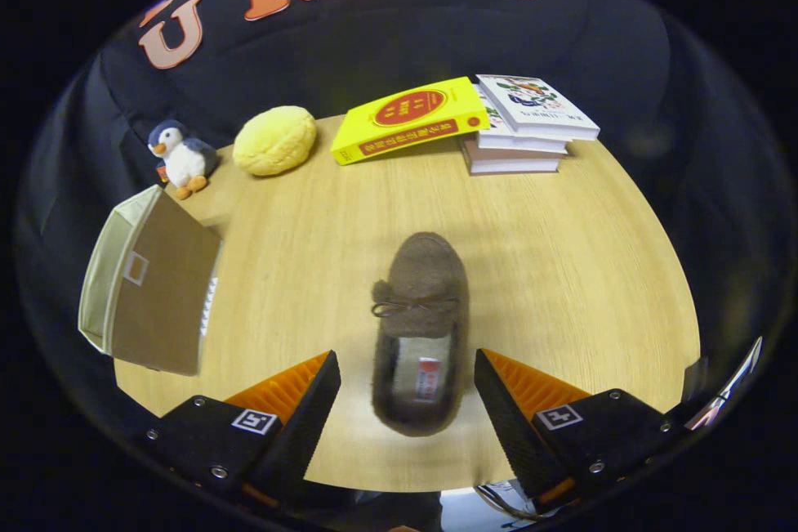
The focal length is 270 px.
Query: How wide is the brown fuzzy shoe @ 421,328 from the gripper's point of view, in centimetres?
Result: 7.7 centimetres
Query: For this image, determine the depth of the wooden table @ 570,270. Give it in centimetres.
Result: 28.8 centimetres
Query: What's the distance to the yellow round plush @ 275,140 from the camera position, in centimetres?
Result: 38.5 centimetres
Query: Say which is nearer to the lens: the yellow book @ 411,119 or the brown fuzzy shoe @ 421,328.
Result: the brown fuzzy shoe
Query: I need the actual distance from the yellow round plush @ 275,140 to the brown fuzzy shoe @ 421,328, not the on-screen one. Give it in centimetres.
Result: 41.2 centimetres
